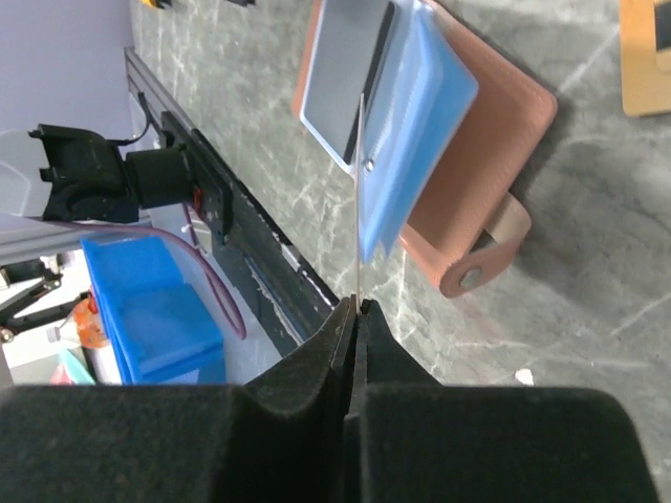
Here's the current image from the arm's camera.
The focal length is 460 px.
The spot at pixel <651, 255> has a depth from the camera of 13.8 centimetres.
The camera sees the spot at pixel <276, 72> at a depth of 32.5 centimetres.
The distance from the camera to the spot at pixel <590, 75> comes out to 14.2 centimetres.
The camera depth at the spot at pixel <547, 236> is 16.9 centimetres.
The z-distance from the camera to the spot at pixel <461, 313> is 22.1 centimetres.
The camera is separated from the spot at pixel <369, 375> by 8.2 centimetres.
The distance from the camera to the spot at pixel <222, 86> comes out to 41.6 centimetres.
